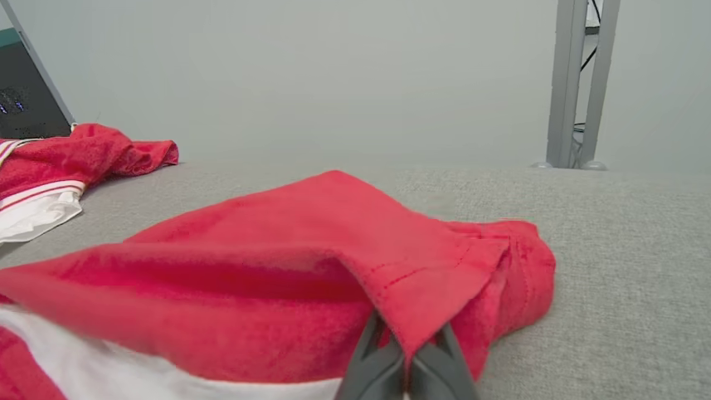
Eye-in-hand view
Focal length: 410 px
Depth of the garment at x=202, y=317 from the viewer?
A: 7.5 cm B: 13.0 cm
B
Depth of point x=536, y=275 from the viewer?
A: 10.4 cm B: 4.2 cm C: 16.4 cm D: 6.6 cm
C
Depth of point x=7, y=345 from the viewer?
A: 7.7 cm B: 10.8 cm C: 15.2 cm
C
